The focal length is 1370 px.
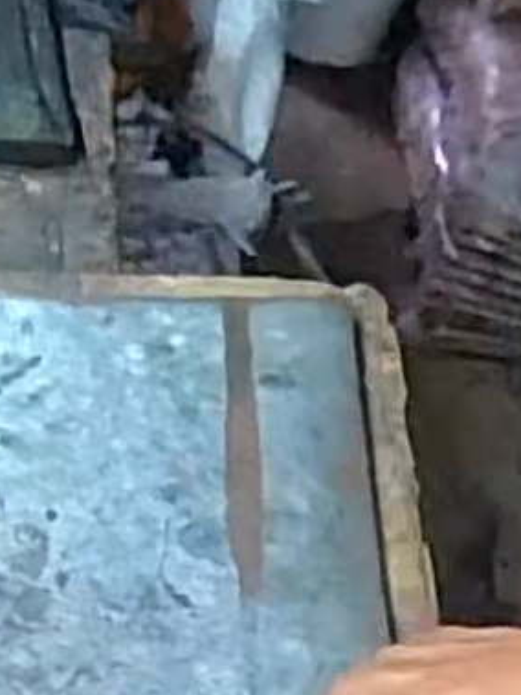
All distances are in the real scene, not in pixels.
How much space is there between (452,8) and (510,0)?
130 millimetres

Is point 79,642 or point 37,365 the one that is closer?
point 79,642

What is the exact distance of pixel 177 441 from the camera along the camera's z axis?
20.56 inches

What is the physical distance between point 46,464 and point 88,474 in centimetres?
1.7

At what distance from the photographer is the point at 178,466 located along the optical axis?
0.514 metres

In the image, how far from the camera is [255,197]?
41.23 inches

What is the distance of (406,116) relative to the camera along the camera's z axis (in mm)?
2214

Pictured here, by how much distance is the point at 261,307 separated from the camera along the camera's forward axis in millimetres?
569

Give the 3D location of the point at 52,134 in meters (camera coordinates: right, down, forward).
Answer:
(-0.102, -0.104, 0.673)

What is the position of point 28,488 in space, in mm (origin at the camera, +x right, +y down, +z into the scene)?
(-86, 52, 503)

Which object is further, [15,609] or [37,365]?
[37,365]

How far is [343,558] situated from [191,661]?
70 millimetres

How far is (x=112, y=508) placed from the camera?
1.642ft

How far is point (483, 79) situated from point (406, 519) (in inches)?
61.45

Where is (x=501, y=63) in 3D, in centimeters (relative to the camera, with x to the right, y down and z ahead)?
(33.5, -39.6, 199.0)

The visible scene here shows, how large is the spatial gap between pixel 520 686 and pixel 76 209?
0.381 meters

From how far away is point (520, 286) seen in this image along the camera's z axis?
180.9 cm

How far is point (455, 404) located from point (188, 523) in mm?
1350

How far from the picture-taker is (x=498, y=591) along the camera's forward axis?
172.4 centimetres

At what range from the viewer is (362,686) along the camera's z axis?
35.9cm
